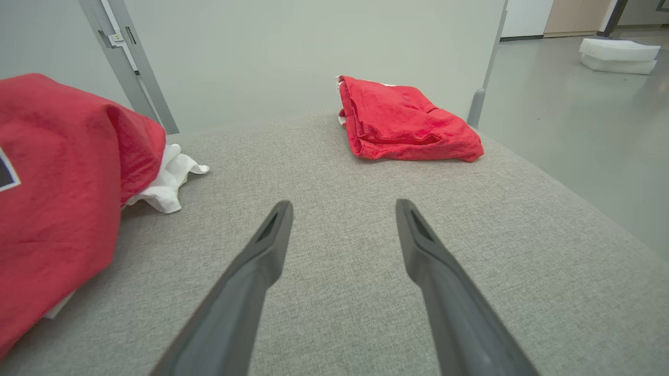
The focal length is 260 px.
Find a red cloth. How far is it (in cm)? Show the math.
Pixel: (398, 127)
Edge pixels: (345, 117), (463, 120)
Span in pixels = √((463 − 345)² + (120 − 117)²) = 118 px
Physical span ≈ 14.6 cm
Depth = focal length × physical span ÷ span in pixels = 260 × 14.6 ÷ 118 = 32.2 cm
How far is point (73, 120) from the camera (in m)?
0.172
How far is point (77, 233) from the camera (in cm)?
16.7
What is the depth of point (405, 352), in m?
0.151
